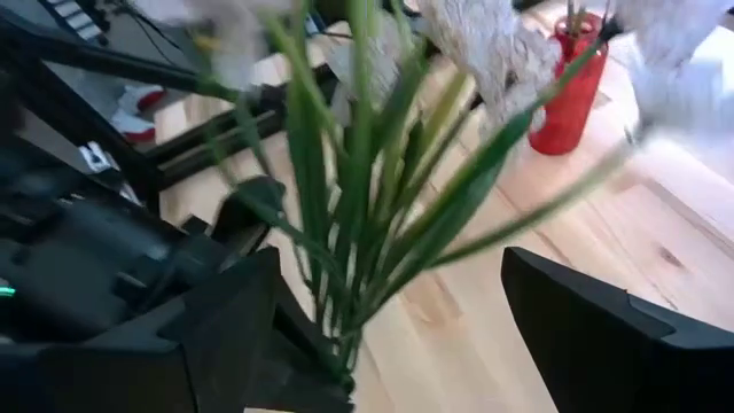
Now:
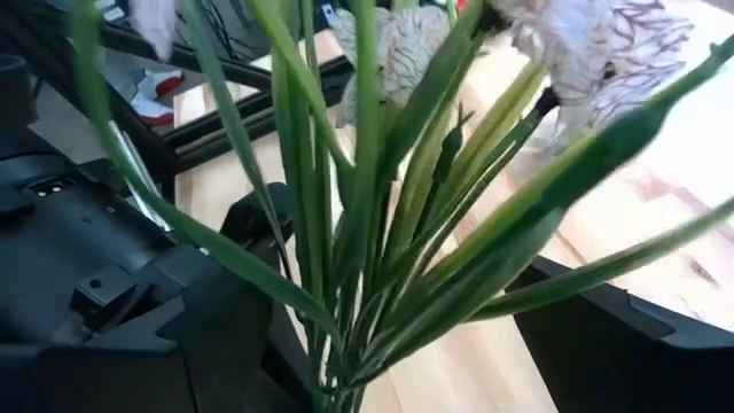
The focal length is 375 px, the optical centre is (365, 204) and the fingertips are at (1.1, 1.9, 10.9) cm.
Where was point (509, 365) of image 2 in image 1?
[496, 361]
